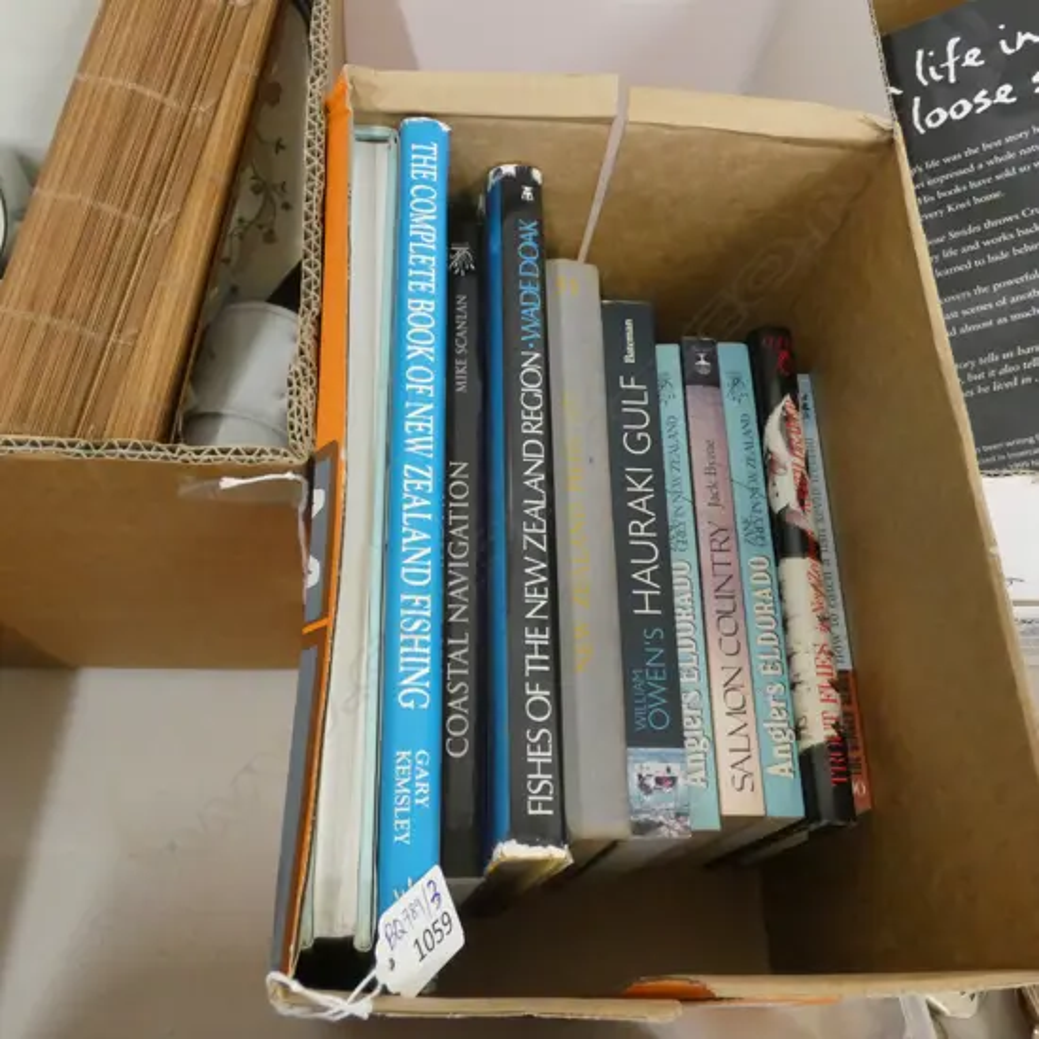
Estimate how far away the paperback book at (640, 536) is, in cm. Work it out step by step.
Edge pixels: (627, 302), (660, 835)
Real span ≈ 24.3 cm
Span in the image = sqrt((660 - 627)^2 + (835 - 302)^2) = 534 px
Focal length ≈ 1240 px
Depth = focal length * real span / span in the image = 1240 * 24.3 / 534 = 56.4 cm
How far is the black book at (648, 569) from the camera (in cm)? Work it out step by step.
Edge pixels: (624, 301), (659, 837)
Real span ≈ 24.4 cm
Span in the image = sqrt((659 - 624)^2 + (837 - 301)^2) = 537 px
Depth = focal length * real span / span in the image = 1240 * 24.4 / 537 = 56.3 cm
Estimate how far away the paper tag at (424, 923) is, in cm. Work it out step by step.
Edge pixels: (452, 900), (375, 978)
Real span ≈ 3.0 cm
Span in the image = sqrt((452 - 375)^2 + (978 - 900)^2) = 110 px
Depth = focal length * real span / span in the image = 1240 * 3.0 / 110 = 33.8 cm
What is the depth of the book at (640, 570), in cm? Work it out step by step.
Edge pixels: (630, 303), (660, 838)
Real span ≈ 24.3 cm
Span in the image = sqrt((660 - 630)^2 + (838 - 303)^2) = 536 px
Depth = focal length * real span / span in the image = 1240 * 24.3 / 536 = 56.2 cm
